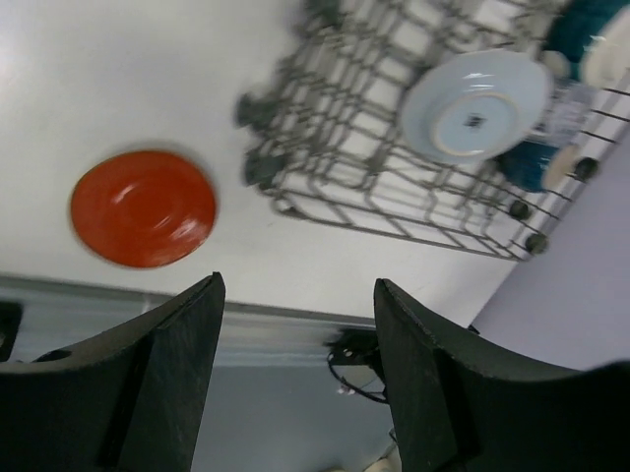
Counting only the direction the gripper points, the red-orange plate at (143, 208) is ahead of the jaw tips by 0.155 m.
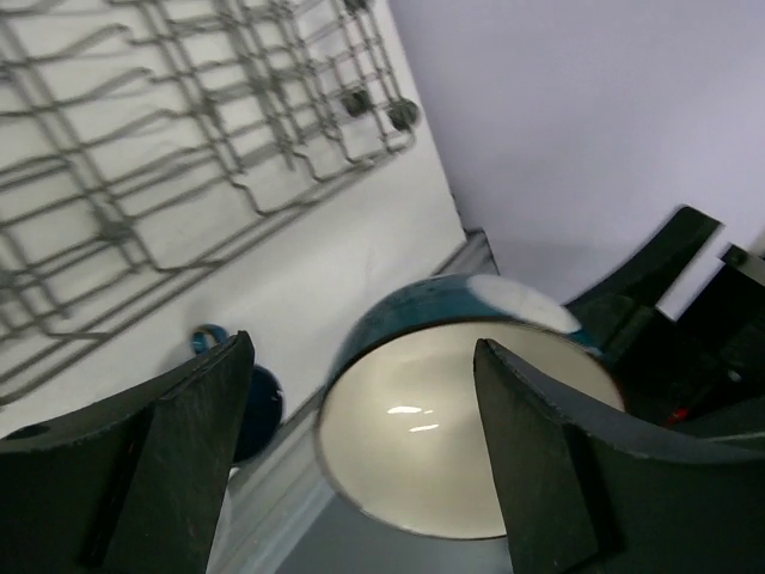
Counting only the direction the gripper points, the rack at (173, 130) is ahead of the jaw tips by 0.258 m.
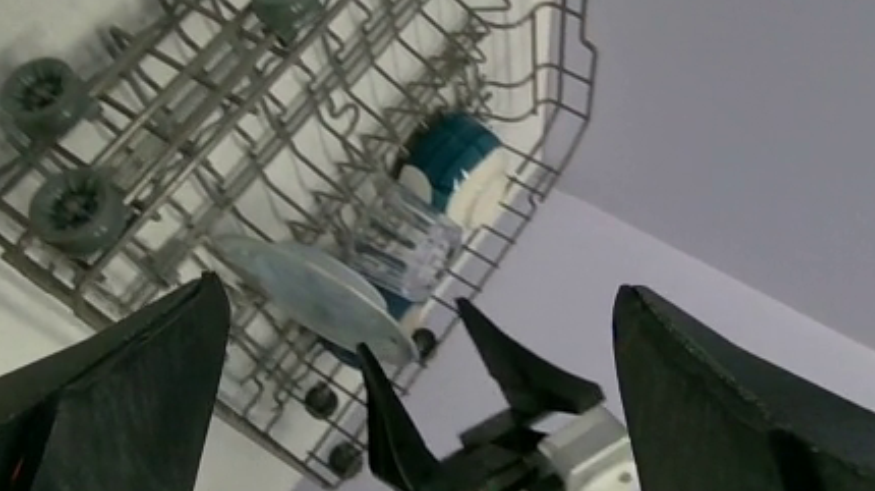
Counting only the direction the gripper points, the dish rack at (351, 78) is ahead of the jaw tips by 0.336 m.
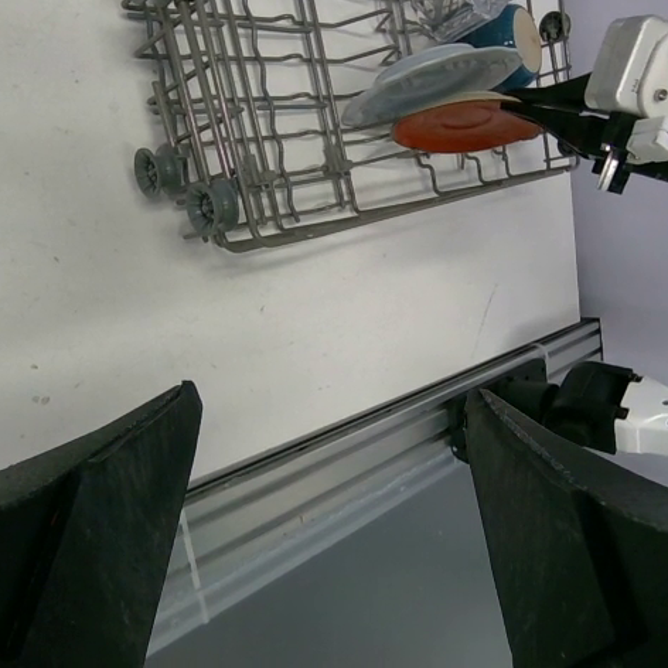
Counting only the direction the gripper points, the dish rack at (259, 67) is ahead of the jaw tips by 0.340 m.
